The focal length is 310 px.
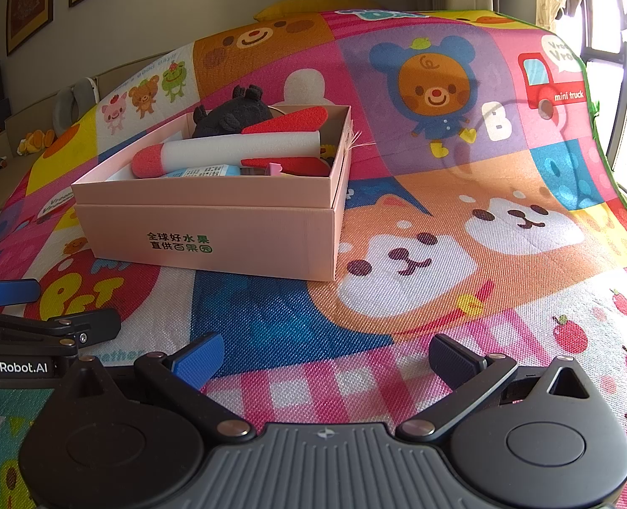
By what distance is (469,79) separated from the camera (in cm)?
29.9

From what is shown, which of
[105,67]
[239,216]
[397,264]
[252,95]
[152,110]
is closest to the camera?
[239,216]

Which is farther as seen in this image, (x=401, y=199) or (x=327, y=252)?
(x=401, y=199)

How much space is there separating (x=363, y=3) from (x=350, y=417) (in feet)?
3.455

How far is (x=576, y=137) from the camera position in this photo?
29.9 centimetres

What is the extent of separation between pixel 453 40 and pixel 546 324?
0.339m

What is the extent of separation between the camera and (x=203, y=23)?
968mm

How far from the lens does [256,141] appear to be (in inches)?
9.39

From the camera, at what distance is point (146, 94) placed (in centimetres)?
38.7

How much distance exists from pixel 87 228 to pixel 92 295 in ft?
0.187

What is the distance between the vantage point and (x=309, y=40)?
33.2 cm

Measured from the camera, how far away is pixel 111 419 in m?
0.047

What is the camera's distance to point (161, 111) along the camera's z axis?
38.6 centimetres

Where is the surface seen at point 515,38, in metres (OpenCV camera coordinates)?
(0.266, -0.292, 0.277)

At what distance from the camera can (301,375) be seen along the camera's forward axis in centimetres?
14.3

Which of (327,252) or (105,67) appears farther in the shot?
(105,67)

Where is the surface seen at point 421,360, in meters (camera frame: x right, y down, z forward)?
(0.055, 0.054, 0.146)

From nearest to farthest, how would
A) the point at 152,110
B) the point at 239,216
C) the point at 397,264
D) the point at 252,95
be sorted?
1. the point at 239,216
2. the point at 397,264
3. the point at 252,95
4. the point at 152,110

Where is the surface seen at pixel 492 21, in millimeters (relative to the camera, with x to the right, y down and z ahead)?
(292, -392, 346)

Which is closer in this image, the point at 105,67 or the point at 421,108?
the point at 421,108

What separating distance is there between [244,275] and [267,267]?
20 mm

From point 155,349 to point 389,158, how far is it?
0.990 ft

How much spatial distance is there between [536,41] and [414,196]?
12.47 inches
